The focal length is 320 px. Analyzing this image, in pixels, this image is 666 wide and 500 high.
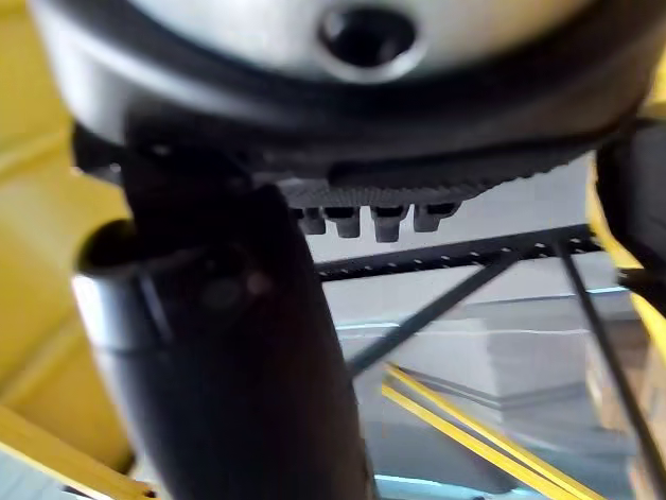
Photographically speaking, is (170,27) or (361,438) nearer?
(170,27)

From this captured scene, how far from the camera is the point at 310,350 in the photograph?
61mm

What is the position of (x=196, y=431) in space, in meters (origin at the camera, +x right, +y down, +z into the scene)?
(-0.022, 0.030, 0.053)

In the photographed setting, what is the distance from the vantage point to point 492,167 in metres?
0.07

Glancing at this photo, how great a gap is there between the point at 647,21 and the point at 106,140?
0.300 feet

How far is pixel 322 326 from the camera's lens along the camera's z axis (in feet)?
0.21

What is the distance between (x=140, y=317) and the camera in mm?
47

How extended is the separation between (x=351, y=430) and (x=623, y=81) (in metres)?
0.09

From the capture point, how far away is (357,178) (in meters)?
0.07

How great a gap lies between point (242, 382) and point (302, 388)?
12 mm

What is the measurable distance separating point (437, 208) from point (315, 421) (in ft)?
0.34

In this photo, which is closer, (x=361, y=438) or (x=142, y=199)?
(x=142, y=199)

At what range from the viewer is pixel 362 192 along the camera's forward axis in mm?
75

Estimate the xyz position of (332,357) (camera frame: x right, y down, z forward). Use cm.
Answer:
(0.0, 2.2, 6.5)

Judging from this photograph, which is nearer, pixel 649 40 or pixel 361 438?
pixel 649 40

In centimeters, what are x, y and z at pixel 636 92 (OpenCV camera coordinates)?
(5.9, -3.0, 6.1)

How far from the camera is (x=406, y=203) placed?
90 millimetres

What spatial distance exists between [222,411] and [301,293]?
23 mm

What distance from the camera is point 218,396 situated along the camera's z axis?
0.171 ft

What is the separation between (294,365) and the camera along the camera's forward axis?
0.06m
